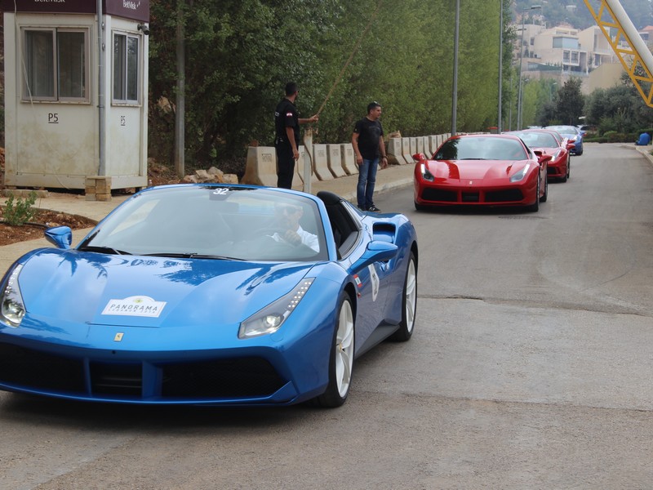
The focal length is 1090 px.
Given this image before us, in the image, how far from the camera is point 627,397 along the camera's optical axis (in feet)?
20.8

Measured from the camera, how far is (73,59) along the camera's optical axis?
17.9 metres

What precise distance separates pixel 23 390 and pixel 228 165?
21.2 m

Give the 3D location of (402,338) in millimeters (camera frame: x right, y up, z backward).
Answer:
(558, -684, -7953)

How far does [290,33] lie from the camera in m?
23.1

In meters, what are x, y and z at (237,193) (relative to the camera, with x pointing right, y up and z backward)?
(-0.56, 0.32, -6.84)

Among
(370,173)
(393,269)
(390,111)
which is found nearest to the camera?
(393,269)

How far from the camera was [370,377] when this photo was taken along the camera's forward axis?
6.75 metres

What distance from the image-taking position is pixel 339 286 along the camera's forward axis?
230 inches

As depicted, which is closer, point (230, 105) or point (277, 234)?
point (277, 234)

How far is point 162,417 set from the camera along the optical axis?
5520 mm

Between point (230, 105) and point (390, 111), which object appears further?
point (390, 111)

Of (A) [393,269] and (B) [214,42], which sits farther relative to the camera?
(B) [214,42]

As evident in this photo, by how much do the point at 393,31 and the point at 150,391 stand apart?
117ft

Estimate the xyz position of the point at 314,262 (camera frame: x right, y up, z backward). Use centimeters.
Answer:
(-7, -10, -612)

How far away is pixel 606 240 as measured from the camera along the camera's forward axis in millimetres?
15219

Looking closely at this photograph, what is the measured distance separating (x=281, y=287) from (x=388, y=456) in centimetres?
112

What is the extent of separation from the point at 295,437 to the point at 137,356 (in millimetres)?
852

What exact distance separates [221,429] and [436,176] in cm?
1434

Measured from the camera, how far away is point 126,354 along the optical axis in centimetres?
508

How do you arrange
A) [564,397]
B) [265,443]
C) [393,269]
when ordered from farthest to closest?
[393,269], [564,397], [265,443]

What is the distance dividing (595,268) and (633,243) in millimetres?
2661

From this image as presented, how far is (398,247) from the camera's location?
7.73m
